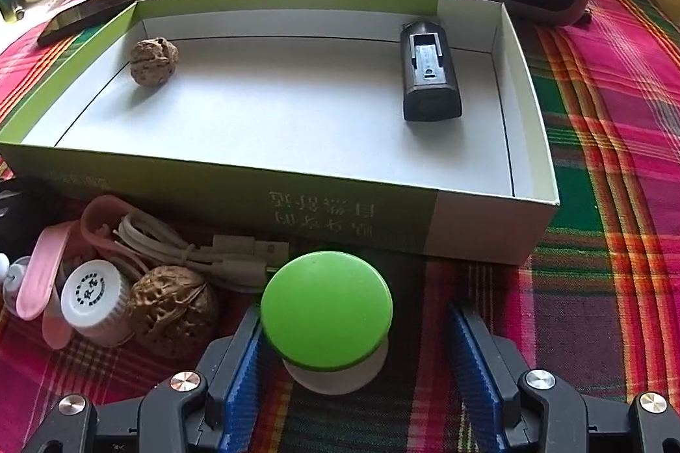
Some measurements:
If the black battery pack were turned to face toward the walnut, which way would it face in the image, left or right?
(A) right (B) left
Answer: B
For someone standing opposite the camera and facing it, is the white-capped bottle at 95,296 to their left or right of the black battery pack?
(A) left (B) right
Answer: B
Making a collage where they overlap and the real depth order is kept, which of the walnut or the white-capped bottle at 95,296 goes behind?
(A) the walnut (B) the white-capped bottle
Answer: A
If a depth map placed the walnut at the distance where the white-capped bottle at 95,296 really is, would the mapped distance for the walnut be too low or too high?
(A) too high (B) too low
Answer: B
